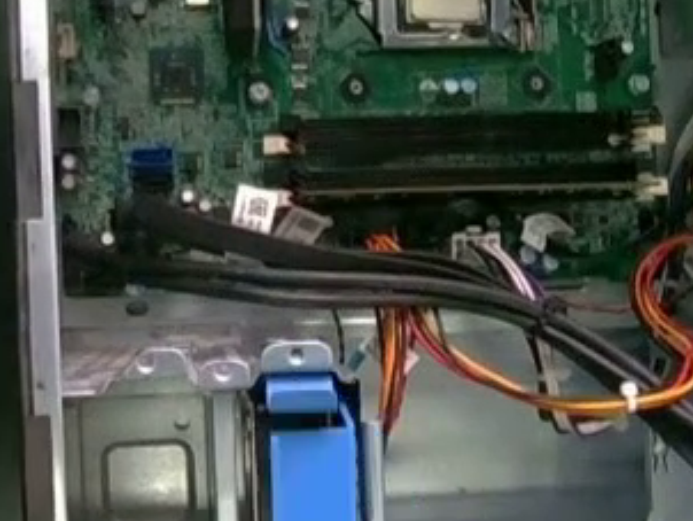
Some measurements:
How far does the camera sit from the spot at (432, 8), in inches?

14.4 inches

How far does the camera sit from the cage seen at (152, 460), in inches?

14.3 inches

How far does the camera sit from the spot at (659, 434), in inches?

12.0 inches

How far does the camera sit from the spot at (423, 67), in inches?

14.6 inches

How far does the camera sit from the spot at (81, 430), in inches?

14.1 inches

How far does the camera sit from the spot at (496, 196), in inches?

14.2 inches

